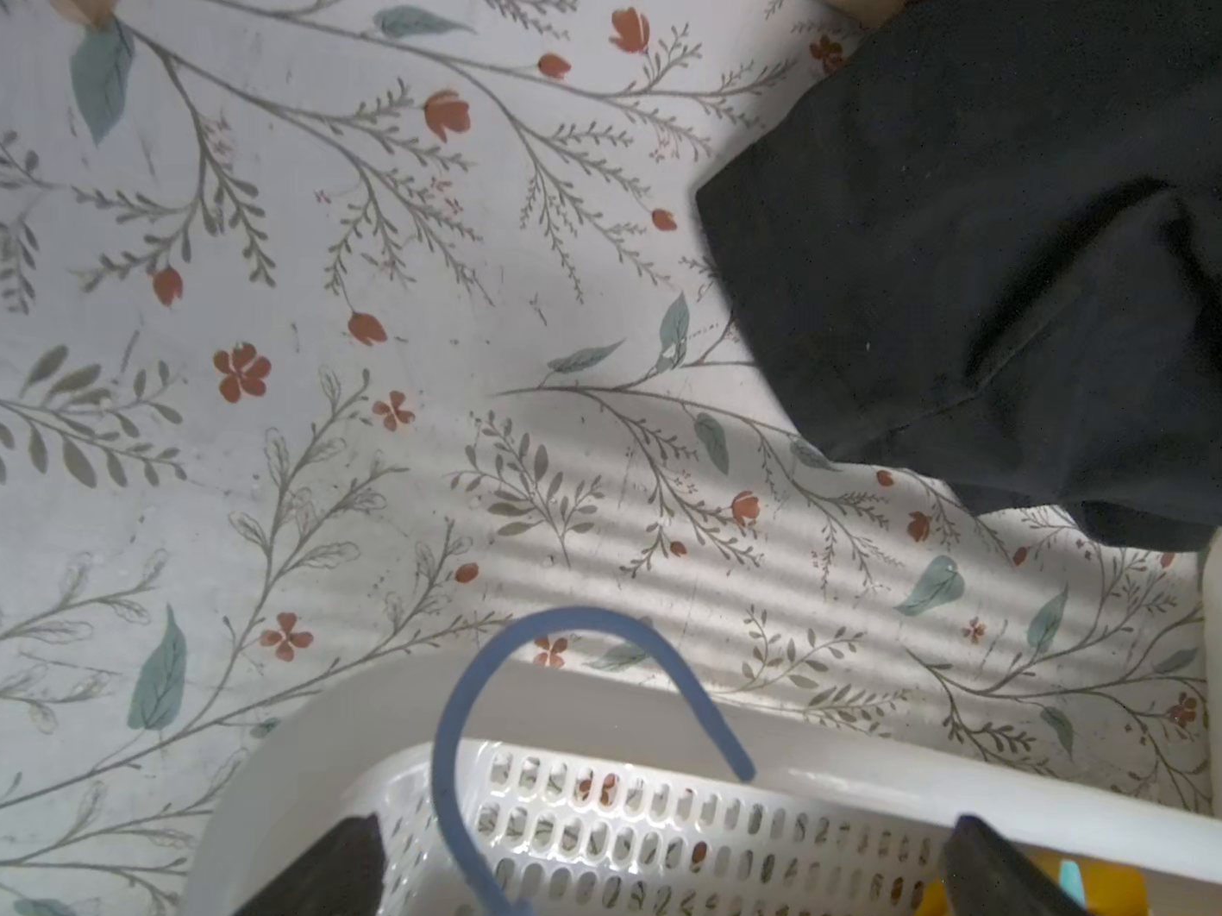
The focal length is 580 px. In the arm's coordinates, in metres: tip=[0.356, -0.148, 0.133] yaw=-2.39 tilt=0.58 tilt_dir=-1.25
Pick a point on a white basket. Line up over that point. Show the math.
White basket: pixel (723, 900)
Going straight down, the gripper lands at: (573, 685)
Gap right in the image: about 0.054 m
Gap up in the image: about -0.075 m
Image right, in the arm's axes = (cos(yaw), sin(yaw)) = (cos(-2.39), sin(-2.39)) = (-0.731, -0.683)
Image up, in the arm's axes = (-sin(yaw), cos(yaw)) = (0.683, -0.731)
Move = gap right * image right + gap up * image up = 0.054 * (-0.731, -0.683) + (-0.075) * (0.683, -0.731) = (-0.091, 0.018) m
Goal = tip + move = (0.356, -0.148) + (-0.091, 0.018) = (0.265, -0.130) m
Distance to move = sqrt((-0.091)^2 + 0.018^2) = 0.093 m
Lined up to begin with (within 0.02 m)? 0.093 >= 0.02, so no
